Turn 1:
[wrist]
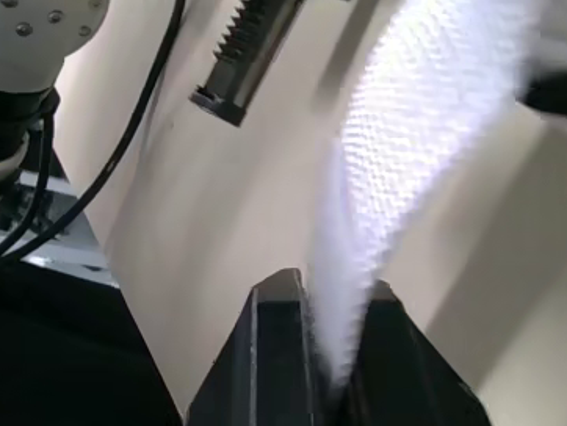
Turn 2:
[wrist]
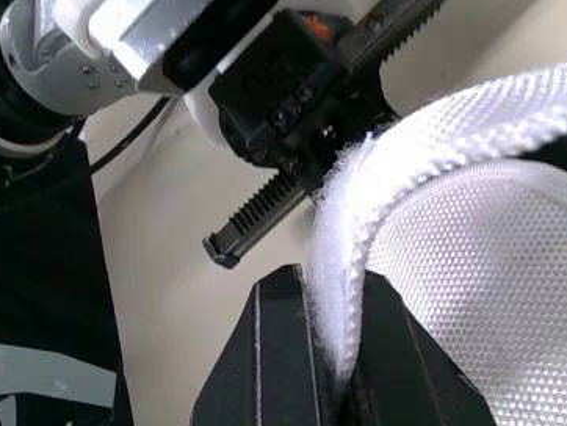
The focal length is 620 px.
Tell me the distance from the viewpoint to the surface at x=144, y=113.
Its depth is about 14.7 inches.

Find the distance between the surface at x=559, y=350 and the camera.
Close to 4.7 inches.

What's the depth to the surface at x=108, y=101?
Depth: 11.1 inches.

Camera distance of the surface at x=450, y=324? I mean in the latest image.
The depth is 5.1 inches.

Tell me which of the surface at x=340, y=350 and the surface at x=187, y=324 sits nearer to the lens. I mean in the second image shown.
The surface at x=340, y=350 is nearer.

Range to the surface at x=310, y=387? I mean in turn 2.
The surface at x=310, y=387 sits about 2.6 inches away.

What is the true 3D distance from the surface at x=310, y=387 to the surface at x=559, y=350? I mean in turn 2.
~2.9 inches

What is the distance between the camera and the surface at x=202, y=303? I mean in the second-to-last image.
It's 8.5 inches away.

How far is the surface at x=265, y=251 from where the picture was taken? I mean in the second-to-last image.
The surface at x=265, y=251 sits about 7.5 inches away.

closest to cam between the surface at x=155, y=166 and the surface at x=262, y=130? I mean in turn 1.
The surface at x=262, y=130 is closer to the camera.

